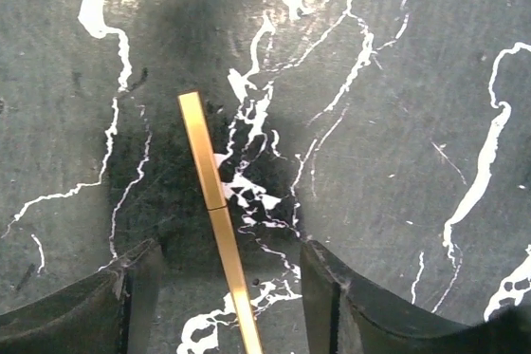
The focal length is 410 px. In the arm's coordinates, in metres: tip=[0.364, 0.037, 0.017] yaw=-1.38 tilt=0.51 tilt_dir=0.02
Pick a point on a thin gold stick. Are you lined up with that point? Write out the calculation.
Thin gold stick: pixel (189, 100)
Going straight down, the gripper lands at: (227, 241)
Error right in the image ≈ -0.011 m
Error up in the image ≈ 0.052 m
Image right, in the arm's axes = (cos(yaw), sin(yaw)) = (cos(-1.38), sin(-1.38)) = (0.190, -0.982)
Image up, in the arm's axes = (-sin(yaw), cos(yaw)) = (0.982, 0.190)
Move = error right × image right + error up × image up = -0.011 × (0.190, -0.982) + 0.052 × (0.982, 0.190) = (0.049, 0.021) m
Target = tip + move = (0.364, 0.037) + (0.049, 0.021) = (0.413, 0.058) m
Distance to move = √(0.049² + 0.021²) = 0.053 m
Lined up (within 0.02 m)? 0.053 ≥ 0.02, so no
